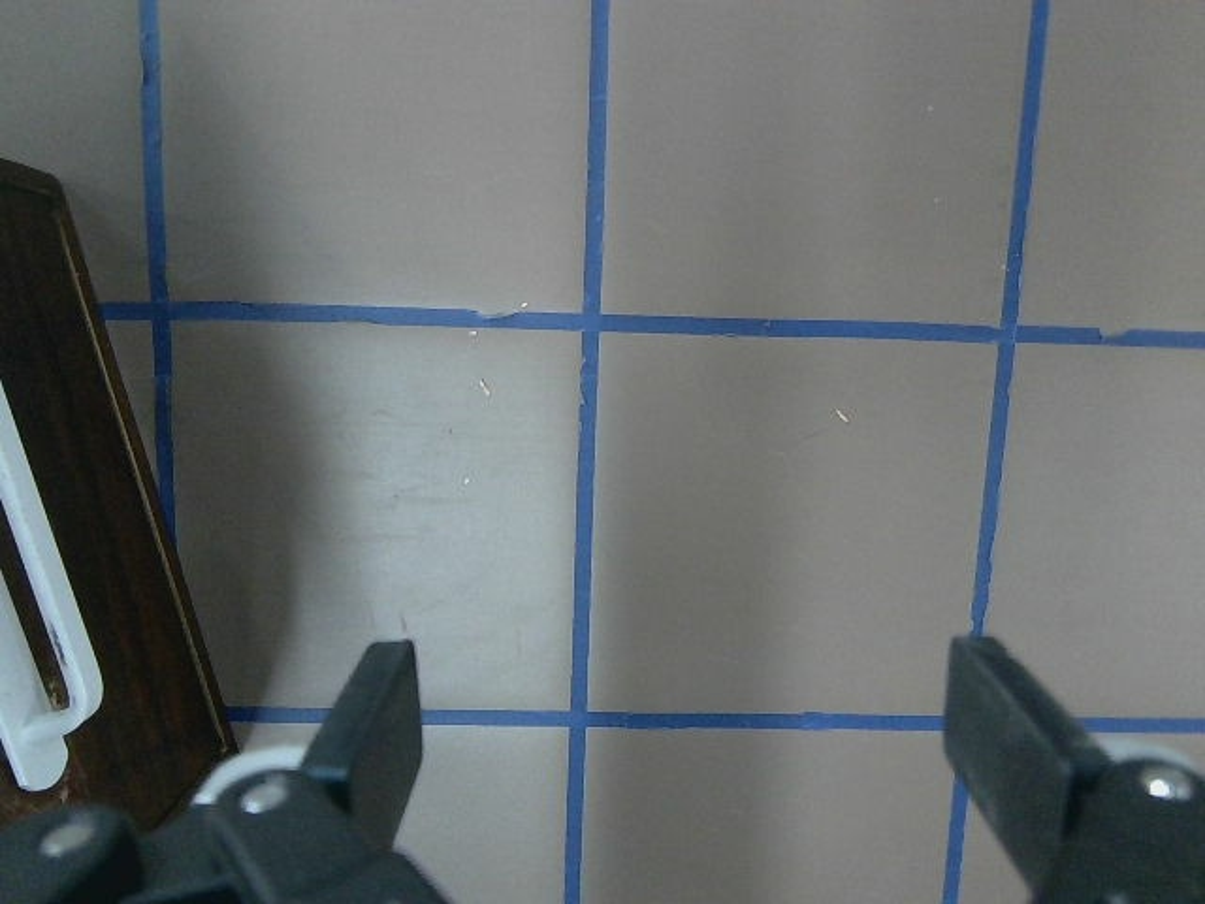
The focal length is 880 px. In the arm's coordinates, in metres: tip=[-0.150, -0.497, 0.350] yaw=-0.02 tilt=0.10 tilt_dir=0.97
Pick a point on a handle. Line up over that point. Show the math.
Handle: pixel (34, 729)
Going straight down, the gripper lands at: (619, 442)
Error right in the image ≈ -0.232 m
Error up in the image ≈ -0.089 m
Image right, in the arm's axes = (cos(yaw), sin(yaw)) = (cos(-0.02), sin(-0.02)) = (1.000, -0.020)
Image up, in the arm's axes = (-sin(yaw), cos(yaw)) = (0.020, 1.000)
Move = error right × image right + error up × image up = -0.232 × (1.000, -0.020) + (-0.089) × (0.020, 1.000) = (-0.234, -0.084) m
New position = tip + move = (-0.150, -0.497) + (-0.234, -0.084) = (-0.384, -0.581) m
Length of the move = √((-0.234)² + (-0.084)²) = 0.249 m
Lined up already (within 0.02 m)? 0.249 ≥ 0.02, so no
